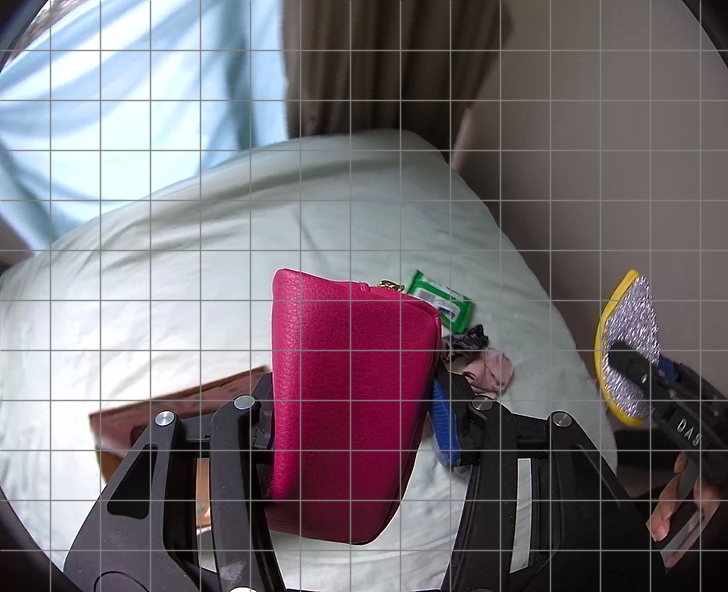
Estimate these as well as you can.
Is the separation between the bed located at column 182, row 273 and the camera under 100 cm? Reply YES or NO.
YES
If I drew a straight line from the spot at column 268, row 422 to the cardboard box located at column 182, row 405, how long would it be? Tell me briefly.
Best guess: 31.2 cm.
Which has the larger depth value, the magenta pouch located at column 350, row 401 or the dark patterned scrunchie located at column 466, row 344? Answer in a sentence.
It would be the dark patterned scrunchie.
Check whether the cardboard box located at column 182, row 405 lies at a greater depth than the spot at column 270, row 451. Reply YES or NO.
YES
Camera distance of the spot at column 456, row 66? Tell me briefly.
Estimated at 53.4 cm.
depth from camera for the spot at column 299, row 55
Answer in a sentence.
The camera is 43.1 cm from the spot at column 299, row 55.
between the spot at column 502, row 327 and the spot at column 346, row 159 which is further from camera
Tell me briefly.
Probably the spot at column 346, row 159.
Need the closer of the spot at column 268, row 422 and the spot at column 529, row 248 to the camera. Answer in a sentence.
I'd say the spot at column 268, row 422.
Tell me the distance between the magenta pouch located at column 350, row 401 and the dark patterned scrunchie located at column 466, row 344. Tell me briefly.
~36.9 cm
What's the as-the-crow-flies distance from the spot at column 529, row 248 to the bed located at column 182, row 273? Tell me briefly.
Approximately 84.4 cm.
